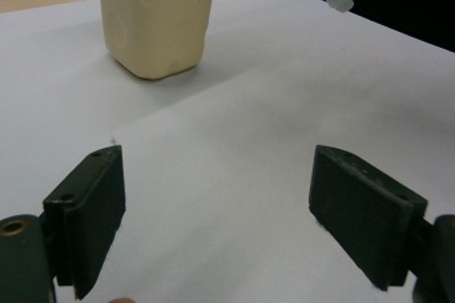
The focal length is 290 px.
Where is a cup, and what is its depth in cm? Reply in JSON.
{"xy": [154, 24], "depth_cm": 23.7}
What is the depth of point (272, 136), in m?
0.254
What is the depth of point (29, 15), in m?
0.356
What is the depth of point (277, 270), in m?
0.169
